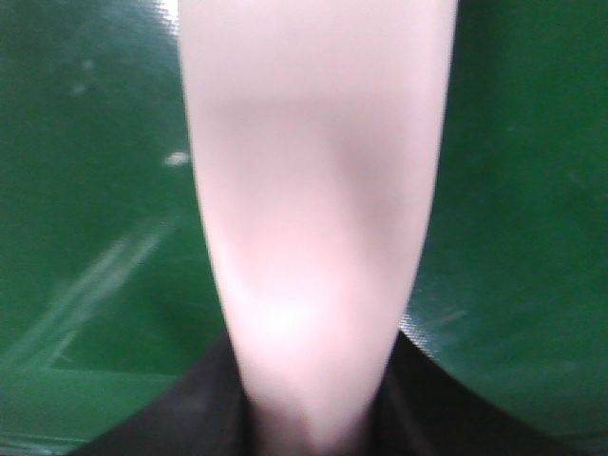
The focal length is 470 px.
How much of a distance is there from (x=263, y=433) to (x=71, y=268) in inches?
3.72

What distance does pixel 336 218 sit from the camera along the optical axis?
76 mm

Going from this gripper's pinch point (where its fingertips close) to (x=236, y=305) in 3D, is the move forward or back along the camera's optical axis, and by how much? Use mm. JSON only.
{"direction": "back", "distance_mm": 28}

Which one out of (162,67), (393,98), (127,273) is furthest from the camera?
(127,273)

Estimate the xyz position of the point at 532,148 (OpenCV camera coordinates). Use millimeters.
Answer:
(63, -17, 131)

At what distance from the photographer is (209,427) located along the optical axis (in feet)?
0.21

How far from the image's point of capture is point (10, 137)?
0.14 meters

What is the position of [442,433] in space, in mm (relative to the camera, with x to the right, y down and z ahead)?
(18, 29, 62)

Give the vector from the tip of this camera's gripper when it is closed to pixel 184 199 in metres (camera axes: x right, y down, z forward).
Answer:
(-0.036, -0.034, 0.021)

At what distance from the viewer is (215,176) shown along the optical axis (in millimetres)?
76

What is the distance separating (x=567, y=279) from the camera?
147 mm

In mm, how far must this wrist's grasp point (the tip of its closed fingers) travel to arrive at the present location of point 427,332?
55

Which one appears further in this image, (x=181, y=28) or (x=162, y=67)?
(x=162, y=67)

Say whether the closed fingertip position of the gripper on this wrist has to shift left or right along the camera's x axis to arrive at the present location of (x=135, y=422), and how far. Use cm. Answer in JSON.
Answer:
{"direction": "left", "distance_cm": 2.4}

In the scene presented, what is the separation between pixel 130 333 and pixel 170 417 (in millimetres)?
102

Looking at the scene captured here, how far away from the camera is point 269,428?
89 millimetres

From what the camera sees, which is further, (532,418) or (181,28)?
(532,418)

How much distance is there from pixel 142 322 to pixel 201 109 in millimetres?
107

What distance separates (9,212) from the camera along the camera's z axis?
0.476 feet

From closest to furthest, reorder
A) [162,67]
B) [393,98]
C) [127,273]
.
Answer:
1. [393,98]
2. [162,67]
3. [127,273]

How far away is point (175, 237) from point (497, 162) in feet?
0.32

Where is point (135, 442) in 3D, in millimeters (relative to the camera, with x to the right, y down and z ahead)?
(-22, 30, 61)

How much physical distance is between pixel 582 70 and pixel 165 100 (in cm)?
11.1

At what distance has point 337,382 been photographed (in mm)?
82

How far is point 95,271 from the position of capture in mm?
152

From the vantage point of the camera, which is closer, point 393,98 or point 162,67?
point 393,98

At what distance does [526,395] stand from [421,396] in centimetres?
11.4
